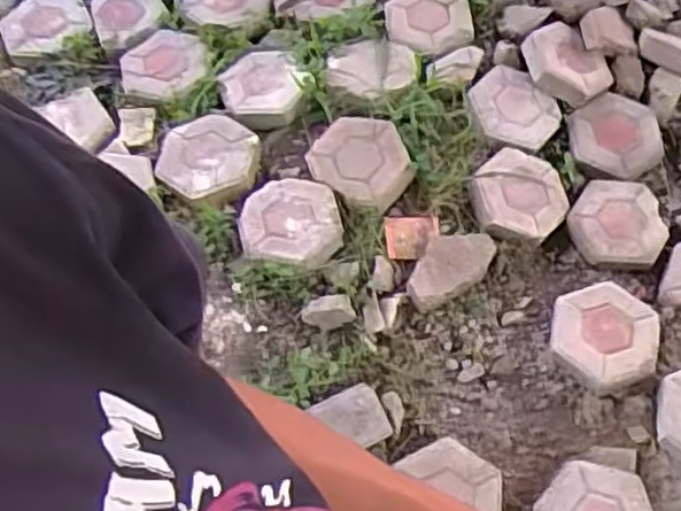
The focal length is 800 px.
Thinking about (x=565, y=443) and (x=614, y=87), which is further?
(x=614, y=87)

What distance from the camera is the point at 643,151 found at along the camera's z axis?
5.478 ft

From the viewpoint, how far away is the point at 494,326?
1535mm

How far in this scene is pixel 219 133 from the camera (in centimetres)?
164.2

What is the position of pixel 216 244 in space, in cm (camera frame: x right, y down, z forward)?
(-23.3, -2.3, 155.1)

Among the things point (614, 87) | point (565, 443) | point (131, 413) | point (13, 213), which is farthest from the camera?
point (614, 87)

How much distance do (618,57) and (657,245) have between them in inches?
17.45

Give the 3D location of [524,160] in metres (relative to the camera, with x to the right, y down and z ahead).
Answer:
(0.379, -0.196, 1.620)

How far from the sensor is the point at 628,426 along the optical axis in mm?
1450

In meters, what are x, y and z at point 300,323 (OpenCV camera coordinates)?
(-0.073, 0.125, 1.504)

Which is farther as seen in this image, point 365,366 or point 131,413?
point 365,366

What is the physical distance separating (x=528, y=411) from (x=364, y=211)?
0.49 metres

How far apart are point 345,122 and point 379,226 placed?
23.9 cm

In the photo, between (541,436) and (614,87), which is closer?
(541,436)

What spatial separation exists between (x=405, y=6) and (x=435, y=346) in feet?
2.55

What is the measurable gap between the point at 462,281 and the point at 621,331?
31.6cm

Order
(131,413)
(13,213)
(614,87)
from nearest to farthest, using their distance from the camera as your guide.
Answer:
1. (13,213)
2. (131,413)
3. (614,87)

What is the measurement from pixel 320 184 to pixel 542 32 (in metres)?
0.61

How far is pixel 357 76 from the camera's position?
1.68 metres

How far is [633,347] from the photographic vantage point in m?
1.46

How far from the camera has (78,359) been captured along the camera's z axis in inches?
10.45

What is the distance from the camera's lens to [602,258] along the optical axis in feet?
5.18

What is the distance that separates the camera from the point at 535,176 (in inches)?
63.14
